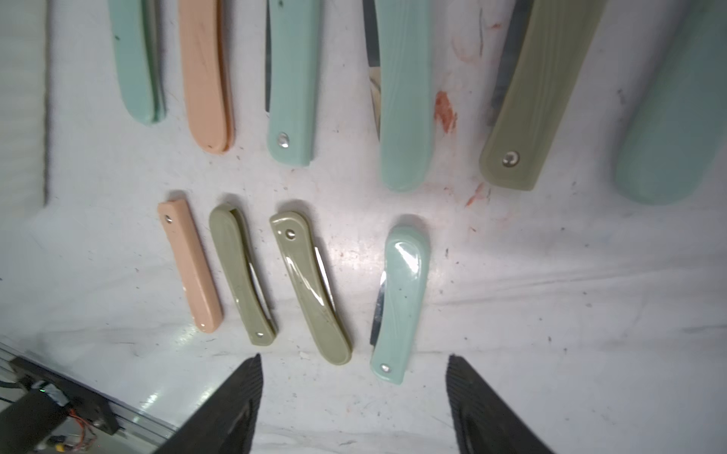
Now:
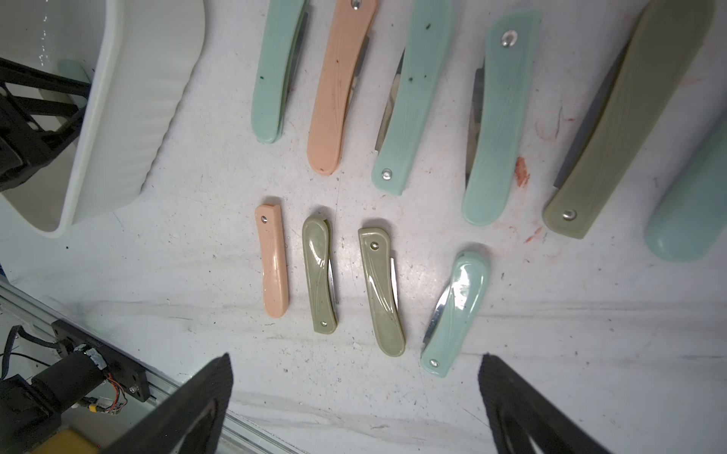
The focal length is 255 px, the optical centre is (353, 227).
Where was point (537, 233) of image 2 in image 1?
[479, 191]
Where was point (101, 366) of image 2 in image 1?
[62, 402]
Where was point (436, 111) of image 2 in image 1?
[328, 46]
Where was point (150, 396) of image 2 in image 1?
[119, 428]
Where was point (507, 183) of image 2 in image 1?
[429, 130]
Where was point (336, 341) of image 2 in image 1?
[281, 351]
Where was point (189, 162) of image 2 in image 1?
[83, 163]
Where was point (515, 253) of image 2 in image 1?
[457, 221]
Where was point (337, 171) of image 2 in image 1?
[234, 148]
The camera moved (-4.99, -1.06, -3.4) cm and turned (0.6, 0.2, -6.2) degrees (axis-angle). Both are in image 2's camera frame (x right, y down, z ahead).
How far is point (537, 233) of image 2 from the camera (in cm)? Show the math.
In image 1: (479, 191)
Lens distortion: small
Without the rotation = (479, 191) rotated by (-0.6, -0.2, 6.2) degrees = (481, 207)
Parallax in x = 481 − 537 = -56 px
Pixels from centre = 481 − 353 = 128 px
Depth = (focal length × move right − pixels from centre × move ahead) / parallax = (255 × (-4.99) − 128 × (-3.4)) / (-56) = (-1272.45 − (-435.2)) / (-56) = -837.25 / (-56) = 15.0 cm
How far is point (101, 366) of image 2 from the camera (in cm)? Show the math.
In image 1: (62, 402)
Lens distortion: small, but non-square pixels can throw off triangulation
Depth by eye ≈ 38.9 cm
